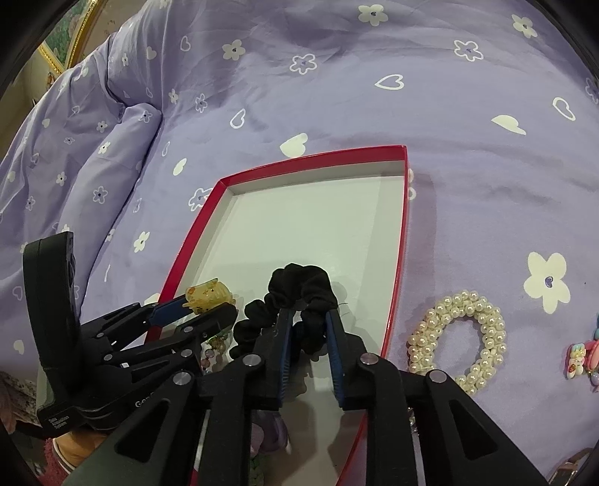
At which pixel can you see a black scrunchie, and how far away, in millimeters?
[299,278], 145 millimeters

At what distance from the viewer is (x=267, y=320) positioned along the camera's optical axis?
145mm

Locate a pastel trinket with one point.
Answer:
(578, 355)

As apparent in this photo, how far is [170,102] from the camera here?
0.414 meters

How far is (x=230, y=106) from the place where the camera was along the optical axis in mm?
327

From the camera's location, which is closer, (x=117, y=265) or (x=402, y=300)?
(x=402, y=300)

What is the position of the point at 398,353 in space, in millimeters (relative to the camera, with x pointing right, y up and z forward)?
(53, -54, 113)

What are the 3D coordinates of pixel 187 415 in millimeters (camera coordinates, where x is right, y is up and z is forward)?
(-36, -49, 52)

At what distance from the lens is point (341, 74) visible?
9.23 inches

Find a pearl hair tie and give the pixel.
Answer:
[483,329]

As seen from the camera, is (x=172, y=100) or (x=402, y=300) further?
(x=172, y=100)

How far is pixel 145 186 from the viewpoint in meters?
0.415

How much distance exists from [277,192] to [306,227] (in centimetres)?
6.2

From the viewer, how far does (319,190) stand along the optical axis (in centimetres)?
19.9

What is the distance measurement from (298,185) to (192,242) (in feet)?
0.421

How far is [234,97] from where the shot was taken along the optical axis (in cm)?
31.7

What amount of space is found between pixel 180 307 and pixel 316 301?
0.129 meters

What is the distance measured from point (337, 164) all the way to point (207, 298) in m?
0.155

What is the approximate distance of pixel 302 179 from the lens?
8.34 inches

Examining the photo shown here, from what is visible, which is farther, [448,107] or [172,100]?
[172,100]
